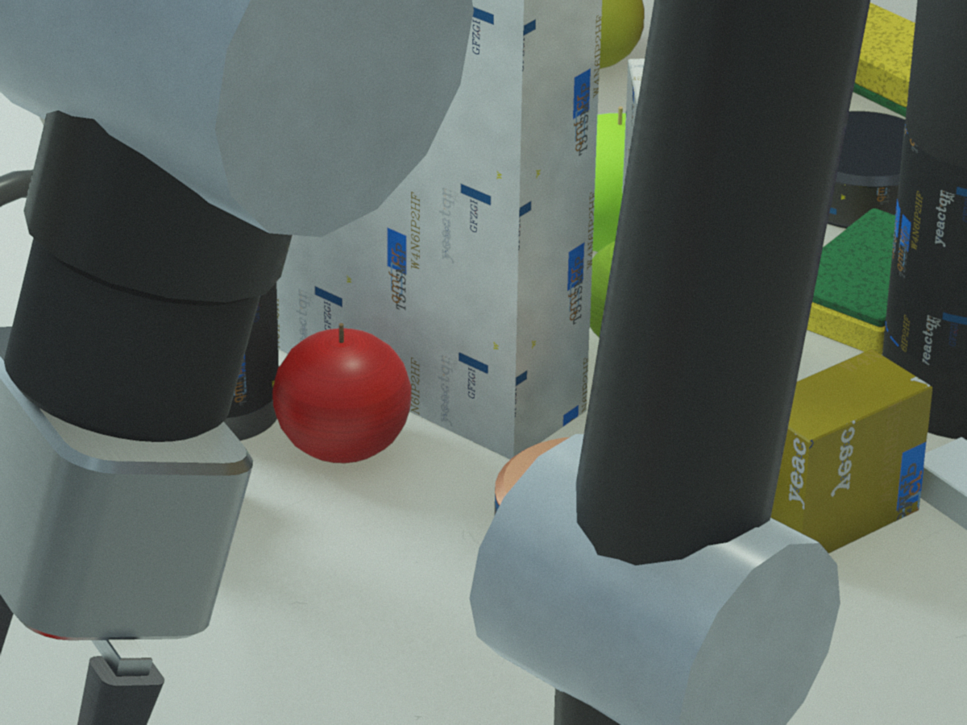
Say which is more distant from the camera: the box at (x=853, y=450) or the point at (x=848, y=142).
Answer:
the point at (x=848, y=142)
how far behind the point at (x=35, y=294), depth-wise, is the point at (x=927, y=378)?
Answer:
approx. 2.4 feet
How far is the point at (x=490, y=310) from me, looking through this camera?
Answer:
approx. 5.0 feet
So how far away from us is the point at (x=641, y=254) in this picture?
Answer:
approx. 3.6 feet
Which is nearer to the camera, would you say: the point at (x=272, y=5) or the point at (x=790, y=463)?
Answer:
the point at (x=272, y=5)
